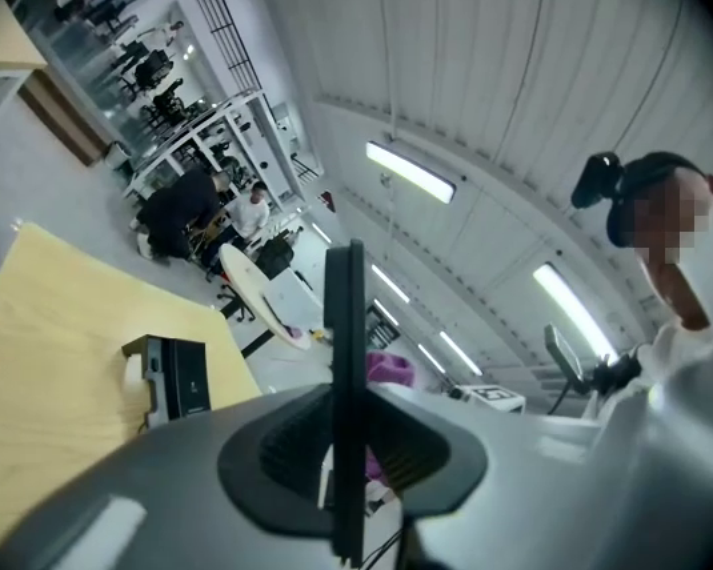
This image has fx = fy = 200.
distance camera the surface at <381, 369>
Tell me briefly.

0.18 metres.

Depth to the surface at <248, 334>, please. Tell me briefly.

2.35 metres.

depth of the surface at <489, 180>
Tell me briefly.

1.42 metres or so.

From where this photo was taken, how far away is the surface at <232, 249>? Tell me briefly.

1.30 metres or so.

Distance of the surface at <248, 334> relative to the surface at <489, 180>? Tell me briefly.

Just about 3.07 metres.

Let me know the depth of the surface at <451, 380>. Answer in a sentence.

The surface at <451, 380> sits about 4.55 metres away.

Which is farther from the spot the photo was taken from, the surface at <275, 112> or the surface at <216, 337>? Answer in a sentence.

It's the surface at <275, 112>.

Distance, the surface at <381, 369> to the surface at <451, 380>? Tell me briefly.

About 5.47 metres.

